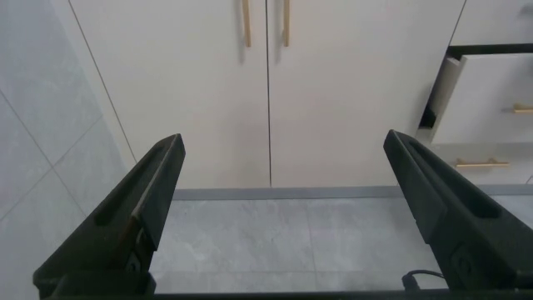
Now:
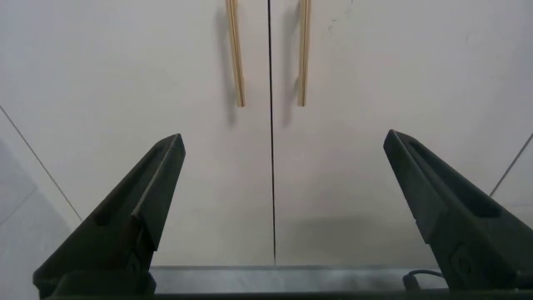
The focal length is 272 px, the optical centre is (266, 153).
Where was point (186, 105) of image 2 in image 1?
[214, 48]
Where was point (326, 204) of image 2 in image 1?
[306, 127]
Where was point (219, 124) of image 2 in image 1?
[234, 62]
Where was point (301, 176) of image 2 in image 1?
[288, 103]
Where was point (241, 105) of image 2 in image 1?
[248, 46]
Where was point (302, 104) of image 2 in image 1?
[287, 46]
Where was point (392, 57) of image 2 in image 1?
[339, 16]
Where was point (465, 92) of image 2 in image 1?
[387, 40]
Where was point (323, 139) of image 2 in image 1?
[301, 74]
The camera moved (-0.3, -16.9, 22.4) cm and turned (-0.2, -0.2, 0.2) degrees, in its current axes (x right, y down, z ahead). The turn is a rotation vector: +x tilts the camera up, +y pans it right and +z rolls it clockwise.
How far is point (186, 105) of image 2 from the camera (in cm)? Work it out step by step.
Same point in image 1: (214, 48)
Lens distortion: small
Corrected for the turn = (214, 48) rotated by (0.2, 0.2, -0.2) degrees = (215, 47)
Parallax in y = 47 - 105 = -58 px
Pixels from centre = 47 - 153 = -106 px
Depth = (focal length × move down - pixels from centre × move ahead) / parallax = (272 × (-16.9) - (-106) × 22.4) / (-58) = (-4596.8 - (-2374.4)) / (-58) = -2222.4 / (-58) = 38.3 cm
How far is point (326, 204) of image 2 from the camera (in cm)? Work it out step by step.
Same point in image 1: (306, 127)
Lens distortion: small
Corrected for the turn = (306, 127) rotated by (0.2, 0.2, -0.2) degrees = (307, 126)
Parallax in y = 126 - 204 = -78 px
Pixels from centre = 126 - 153 = -27 px
Depth = (focal length × move down - pixels from centre × move ahead) / parallax = (272 × (-16.9) - (-27) × 22.4) / (-78) = (-4596.8 - (-604.8)) / (-78) = -3992 / (-78) = 51.2 cm
